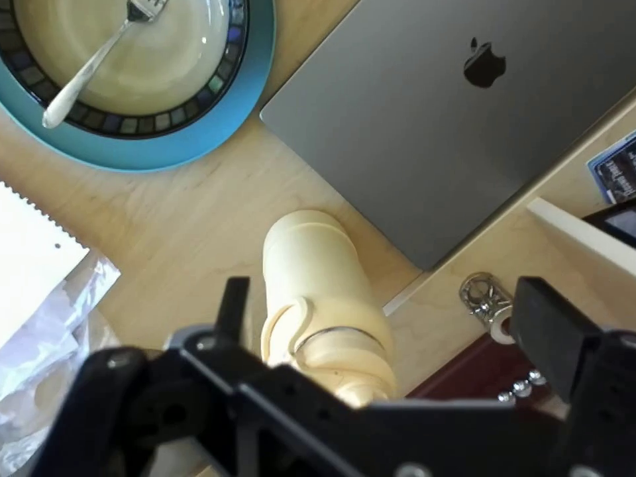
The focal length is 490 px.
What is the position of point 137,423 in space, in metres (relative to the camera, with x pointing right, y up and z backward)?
(-0.038, -0.039, -0.101)

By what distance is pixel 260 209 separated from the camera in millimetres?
500

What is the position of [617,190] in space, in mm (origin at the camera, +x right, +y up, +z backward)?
(314, 51, -532)

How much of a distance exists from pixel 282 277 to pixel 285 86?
184 millimetres

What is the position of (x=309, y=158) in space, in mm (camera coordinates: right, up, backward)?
(-9, 78, -477)

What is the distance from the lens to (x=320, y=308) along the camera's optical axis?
32.9 cm

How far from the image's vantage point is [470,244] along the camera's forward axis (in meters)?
0.53

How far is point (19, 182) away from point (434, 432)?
0.49 metres

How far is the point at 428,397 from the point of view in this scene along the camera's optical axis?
0.59m

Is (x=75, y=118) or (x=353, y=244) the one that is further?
(x=353, y=244)

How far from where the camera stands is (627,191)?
1.749ft

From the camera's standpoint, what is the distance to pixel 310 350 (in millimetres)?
302

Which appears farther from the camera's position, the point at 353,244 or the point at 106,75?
the point at 353,244

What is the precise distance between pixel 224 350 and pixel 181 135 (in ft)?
1.24

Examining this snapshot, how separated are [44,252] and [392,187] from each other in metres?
0.35

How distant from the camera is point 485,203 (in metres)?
0.52

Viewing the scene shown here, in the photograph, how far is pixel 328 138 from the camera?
1.547ft

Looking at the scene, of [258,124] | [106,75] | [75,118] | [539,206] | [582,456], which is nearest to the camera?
[582,456]

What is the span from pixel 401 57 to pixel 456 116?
0.262 feet

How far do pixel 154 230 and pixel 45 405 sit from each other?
0.24m

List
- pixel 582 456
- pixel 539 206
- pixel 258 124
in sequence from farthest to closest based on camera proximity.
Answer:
1. pixel 539 206
2. pixel 258 124
3. pixel 582 456

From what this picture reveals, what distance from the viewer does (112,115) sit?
405 millimetres

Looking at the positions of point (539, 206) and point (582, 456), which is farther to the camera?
point (539, 206)
